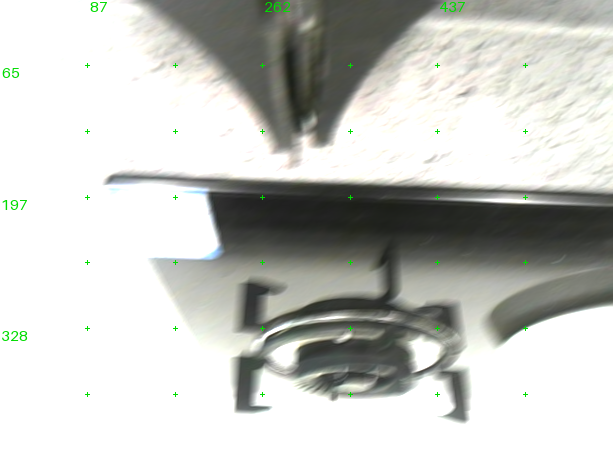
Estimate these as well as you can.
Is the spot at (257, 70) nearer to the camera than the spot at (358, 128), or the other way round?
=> The spot at (257, 70).
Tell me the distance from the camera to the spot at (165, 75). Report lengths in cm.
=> ~17.9 centimeters.
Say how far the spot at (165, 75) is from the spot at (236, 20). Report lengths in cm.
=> ~12.7 centimeters.
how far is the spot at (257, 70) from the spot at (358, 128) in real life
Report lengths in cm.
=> ~12.9 centimeters.
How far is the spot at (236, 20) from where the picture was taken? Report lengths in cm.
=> ~6.5 centimeters.
